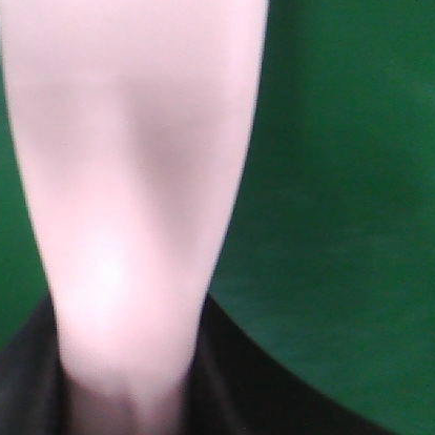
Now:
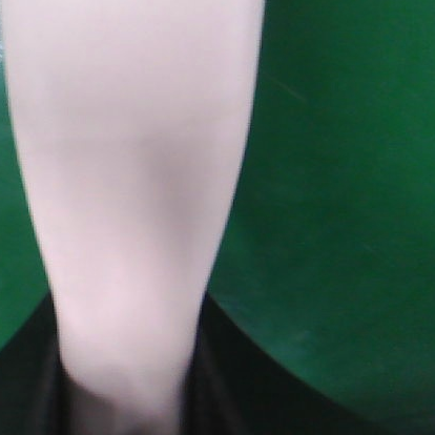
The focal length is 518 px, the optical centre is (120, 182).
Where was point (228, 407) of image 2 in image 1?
on the gripper
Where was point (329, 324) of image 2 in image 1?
[405, 422]
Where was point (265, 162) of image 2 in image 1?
[358, 195]
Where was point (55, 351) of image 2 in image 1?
on the gripper
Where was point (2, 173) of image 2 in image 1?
out of view
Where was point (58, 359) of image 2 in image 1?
on the gripper
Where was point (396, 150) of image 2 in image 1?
out of view
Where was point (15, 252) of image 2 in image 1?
out of view
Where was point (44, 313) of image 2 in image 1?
on the gripper
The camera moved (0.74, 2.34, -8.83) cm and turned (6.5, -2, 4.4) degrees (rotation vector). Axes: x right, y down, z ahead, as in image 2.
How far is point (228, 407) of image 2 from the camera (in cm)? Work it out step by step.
Same point in image 1: it moves with the camera, so can't triangulate
Depth ~ 6.7 cm
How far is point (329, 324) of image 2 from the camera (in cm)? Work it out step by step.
Same point in image 1: (405, 422)
Lens distortion: small
Without the rotation = (405, 422) rotated by (-6.5, 2, -4.4) degrees = (469, 478)
Shift in y = 478 - 324 = 154 px
Pixels from centre = 478 - 182 = 296 px
Depth = (focal length * move down - pixels from centre * move ahead) / shift = (518 * 2.34 - 296 * (-8.83)) / 154 = (1212.12 - (-2613.68)) / 154 = 3825.8 / 154 = 24.8 cm
